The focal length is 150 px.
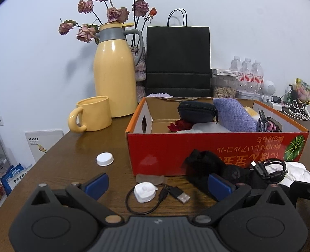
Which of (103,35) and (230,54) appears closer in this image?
(103,35)

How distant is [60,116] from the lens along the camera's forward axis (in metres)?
0.795

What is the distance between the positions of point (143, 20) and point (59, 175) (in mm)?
691

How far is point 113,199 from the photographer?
0.176 m

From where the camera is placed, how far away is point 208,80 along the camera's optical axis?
1.872ft

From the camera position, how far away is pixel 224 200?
71 mm

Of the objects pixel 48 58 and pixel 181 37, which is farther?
pixel 48 58

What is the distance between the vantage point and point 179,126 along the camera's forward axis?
304 mm

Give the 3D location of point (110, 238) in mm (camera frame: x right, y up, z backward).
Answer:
(-17, -42, -44)

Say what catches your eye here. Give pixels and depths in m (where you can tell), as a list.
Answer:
- small white gadget (144,192): 0.177 m
- coiled black cable (271,169)
- dark pouch (196,111): 0.255 m
- yellow mug (92,114): 0.371 m
- white cap (105,159): 0.248 m
- purple cloth bag (236,115): 0.237 m

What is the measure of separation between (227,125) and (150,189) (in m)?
0.177

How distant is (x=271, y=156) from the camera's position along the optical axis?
0.633 ft

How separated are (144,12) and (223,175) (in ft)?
1.823

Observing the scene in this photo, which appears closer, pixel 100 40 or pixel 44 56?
pixel 100 40

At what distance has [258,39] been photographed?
1.856ft

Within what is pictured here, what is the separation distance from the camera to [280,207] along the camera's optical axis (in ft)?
0.166

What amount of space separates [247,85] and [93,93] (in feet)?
2.532

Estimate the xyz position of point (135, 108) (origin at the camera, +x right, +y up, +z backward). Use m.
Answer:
(-0.067, 0.059, -0.506)
